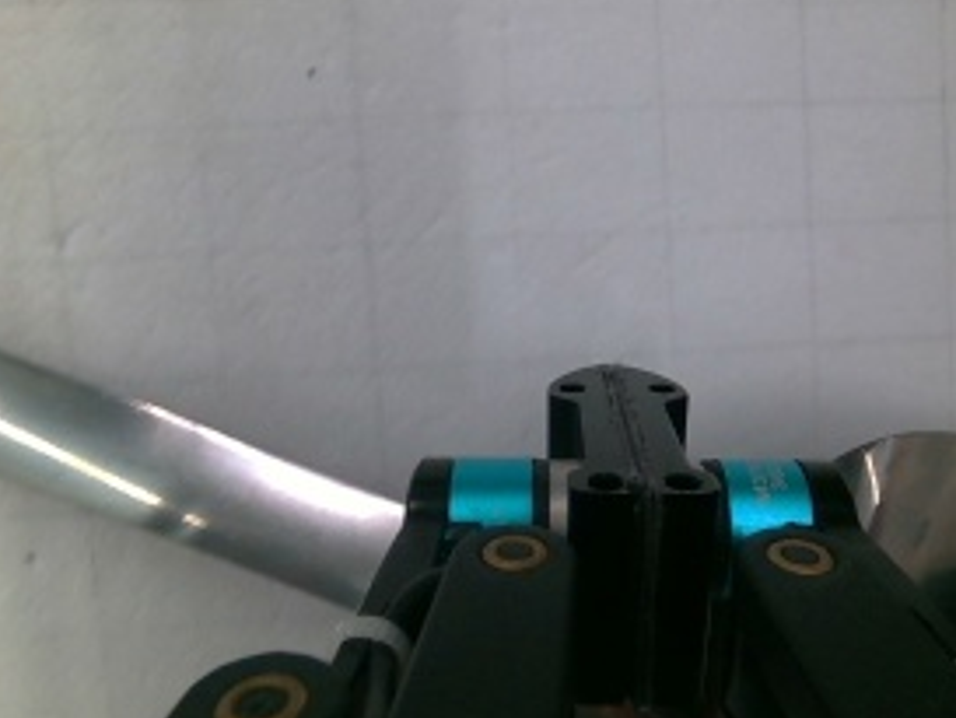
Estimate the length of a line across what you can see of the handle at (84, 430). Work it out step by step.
Real size ≈ 1.7 cm
Opposite edges: (60, 496), (100, 391)
Apparent size = √((100 - 60)² + (496 - 391)²) = 112 px
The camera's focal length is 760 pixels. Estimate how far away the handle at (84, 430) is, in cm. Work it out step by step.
Distance = focal length × real size / apparent size = 760 × 1.7 / 112 = 11.5 cm
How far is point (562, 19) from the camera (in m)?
0.119
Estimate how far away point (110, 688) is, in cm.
12.4
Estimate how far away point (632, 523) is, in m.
0.066
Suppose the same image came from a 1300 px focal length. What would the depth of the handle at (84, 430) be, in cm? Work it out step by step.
Distance = focal length × real size / apparent size = 1300 × 1.7 / 112 = 19.7 cm
